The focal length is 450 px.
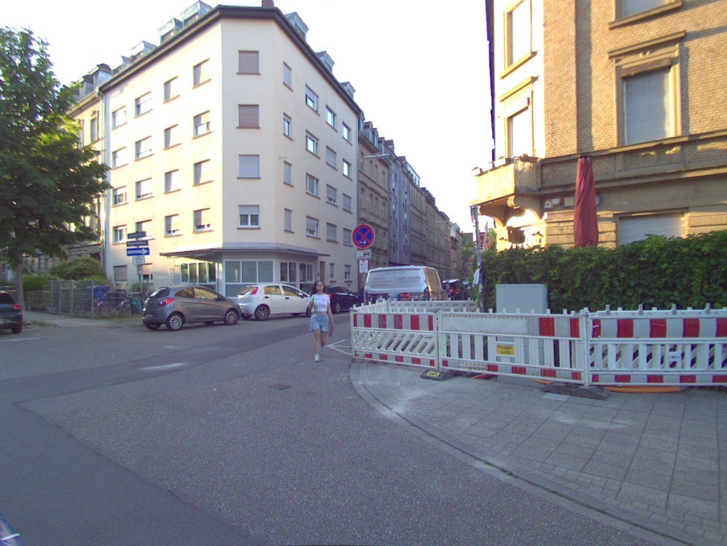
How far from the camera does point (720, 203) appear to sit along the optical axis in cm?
1211

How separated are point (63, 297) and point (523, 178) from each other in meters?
21.4

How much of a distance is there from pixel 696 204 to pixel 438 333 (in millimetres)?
9260

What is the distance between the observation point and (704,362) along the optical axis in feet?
20.3

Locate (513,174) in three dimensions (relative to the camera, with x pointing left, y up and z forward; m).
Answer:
(-4.62, 2.98, 14.39)

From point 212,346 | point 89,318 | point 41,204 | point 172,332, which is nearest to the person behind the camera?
point 212,346

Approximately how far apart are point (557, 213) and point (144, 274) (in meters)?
26.6

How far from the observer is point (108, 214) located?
33.5m

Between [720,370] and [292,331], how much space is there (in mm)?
10542

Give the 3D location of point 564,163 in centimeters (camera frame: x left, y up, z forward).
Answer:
(-607, 324, 1421)

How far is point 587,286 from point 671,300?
1.08 metres

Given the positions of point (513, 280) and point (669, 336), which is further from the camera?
point (513, 280)

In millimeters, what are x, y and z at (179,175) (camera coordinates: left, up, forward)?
(11460, 5899, 27484)

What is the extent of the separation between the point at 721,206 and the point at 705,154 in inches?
54.5

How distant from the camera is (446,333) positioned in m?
7.40

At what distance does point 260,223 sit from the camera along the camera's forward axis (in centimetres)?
2510

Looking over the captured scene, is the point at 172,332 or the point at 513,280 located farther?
the point at 172,332

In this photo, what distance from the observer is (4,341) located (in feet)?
42.5

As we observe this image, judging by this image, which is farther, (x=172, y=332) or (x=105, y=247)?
(x=105, y=247)

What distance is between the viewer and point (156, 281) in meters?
29.1

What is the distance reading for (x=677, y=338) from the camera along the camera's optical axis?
6.10 metres

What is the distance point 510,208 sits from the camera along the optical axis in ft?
53.0

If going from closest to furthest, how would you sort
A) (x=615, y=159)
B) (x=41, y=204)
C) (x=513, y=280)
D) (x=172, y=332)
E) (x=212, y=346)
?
(x=513, y=280)
(x=212, y=346)
(x=615, y=159)
(x=172, y=332)
(x=41, y=204)
